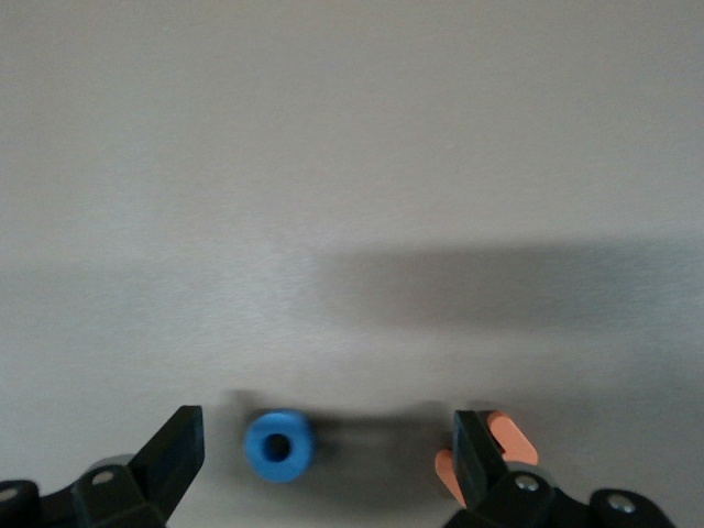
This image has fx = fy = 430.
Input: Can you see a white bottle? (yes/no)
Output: No
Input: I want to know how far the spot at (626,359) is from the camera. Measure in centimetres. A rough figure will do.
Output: 15
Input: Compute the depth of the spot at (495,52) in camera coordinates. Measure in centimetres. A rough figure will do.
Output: 16
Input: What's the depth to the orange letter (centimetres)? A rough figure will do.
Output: 14
